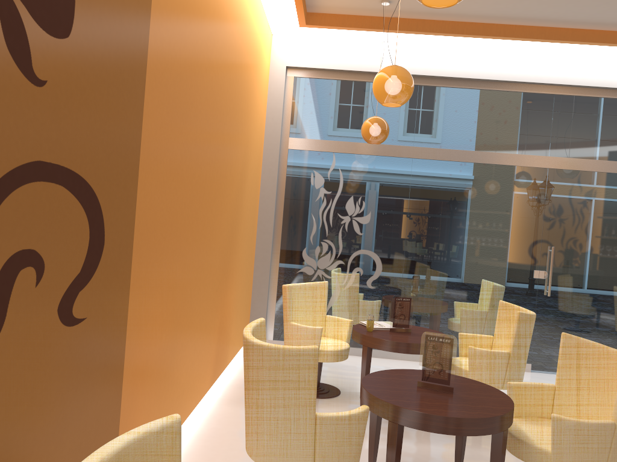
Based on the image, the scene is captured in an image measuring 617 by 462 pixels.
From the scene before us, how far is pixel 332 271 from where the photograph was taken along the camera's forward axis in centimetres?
664

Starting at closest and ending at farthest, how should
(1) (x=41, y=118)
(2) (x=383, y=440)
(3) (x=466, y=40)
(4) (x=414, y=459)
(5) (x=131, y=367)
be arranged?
(1) (x=41, y=118)
(5) (x=131, y=367)
(4) (x=414, y=459)
(2) (x=383, y=440)
(3) (x=466, y=40)

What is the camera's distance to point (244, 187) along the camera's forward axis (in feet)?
18.1

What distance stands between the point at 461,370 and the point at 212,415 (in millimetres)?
2124

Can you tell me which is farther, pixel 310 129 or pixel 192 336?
pixel 310 129

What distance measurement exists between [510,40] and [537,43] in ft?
1.01

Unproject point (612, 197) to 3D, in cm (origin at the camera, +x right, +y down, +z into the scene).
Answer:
(367, -41, 646)

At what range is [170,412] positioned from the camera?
3474 mm

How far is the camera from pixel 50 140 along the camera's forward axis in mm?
1784

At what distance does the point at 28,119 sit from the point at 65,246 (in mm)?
501

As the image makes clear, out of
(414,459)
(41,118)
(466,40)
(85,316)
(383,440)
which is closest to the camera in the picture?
(41,118)

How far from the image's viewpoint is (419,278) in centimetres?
659

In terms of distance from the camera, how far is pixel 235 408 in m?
4.49

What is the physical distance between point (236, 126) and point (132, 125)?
2.42 metres

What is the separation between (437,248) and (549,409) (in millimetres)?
3248

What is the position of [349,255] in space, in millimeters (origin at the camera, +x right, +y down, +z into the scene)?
(512, 303, 6629)

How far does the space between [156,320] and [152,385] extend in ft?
1.22

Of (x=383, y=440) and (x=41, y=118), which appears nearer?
(x=41, y=118)

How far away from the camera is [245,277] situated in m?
6.03

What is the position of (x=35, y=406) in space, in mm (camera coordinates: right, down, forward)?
(-933, 602, 1824)

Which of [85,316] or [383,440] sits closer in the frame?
[85,316]

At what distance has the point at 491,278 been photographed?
6541 mm

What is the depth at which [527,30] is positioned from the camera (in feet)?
19.6
